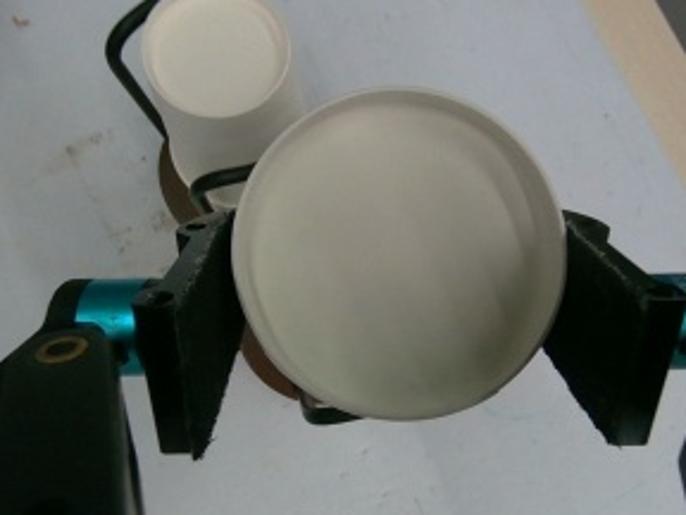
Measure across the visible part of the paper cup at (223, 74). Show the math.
Real size ≈ 5.2 cm
Endpoints: (153, 97), (289, 54)
Apparent size = √((289 − 153)² + (97 − 54)²) = 143 px
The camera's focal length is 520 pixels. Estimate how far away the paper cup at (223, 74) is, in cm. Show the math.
Depth = focal length × real size / apparent size = 520 × 5.2 / 143 = 18.9 cm
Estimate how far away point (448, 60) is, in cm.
35.4
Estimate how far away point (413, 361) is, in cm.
9.5
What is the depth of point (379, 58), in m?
0.35
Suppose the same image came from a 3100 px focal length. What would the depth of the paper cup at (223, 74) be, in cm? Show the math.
Depth = focal length × real size / apparent size = 3100 × 5.2 / 143 = 112.7 cm
